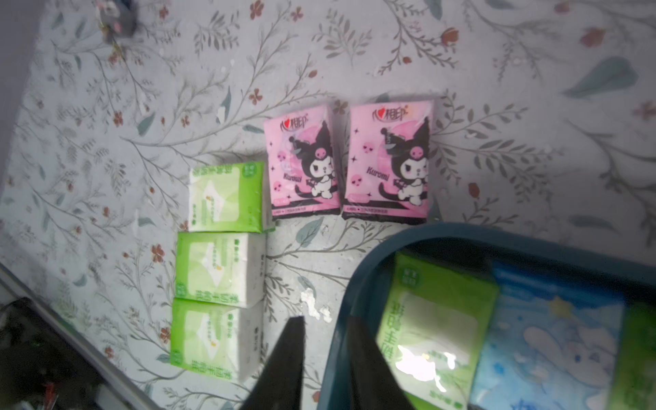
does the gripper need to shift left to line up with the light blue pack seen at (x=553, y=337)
No
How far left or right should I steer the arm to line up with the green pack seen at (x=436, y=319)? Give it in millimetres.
About 58 mm right.
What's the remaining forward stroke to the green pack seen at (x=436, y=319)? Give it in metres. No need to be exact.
That'd be 0.02 m.
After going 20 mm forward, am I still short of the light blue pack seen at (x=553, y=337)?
No
